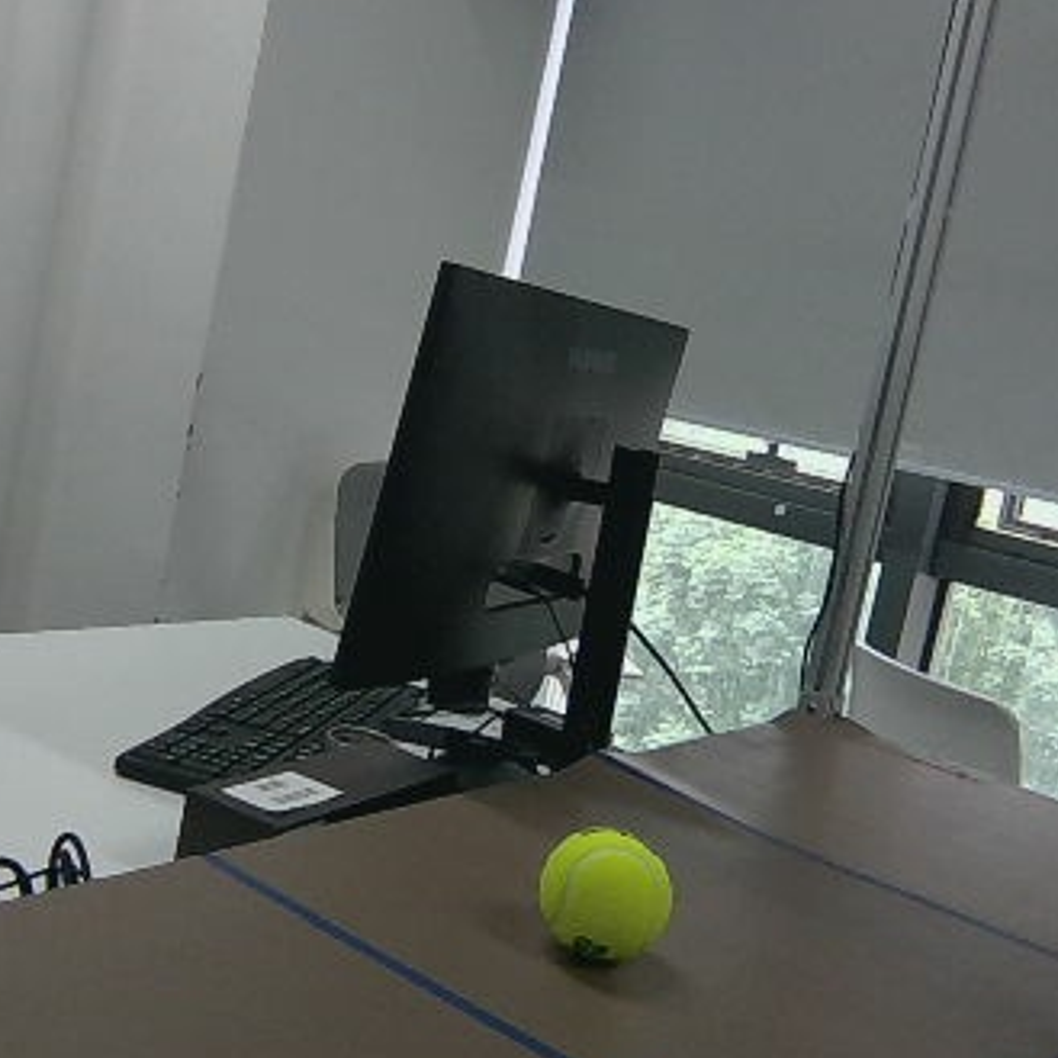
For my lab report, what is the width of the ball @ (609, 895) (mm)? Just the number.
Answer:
68
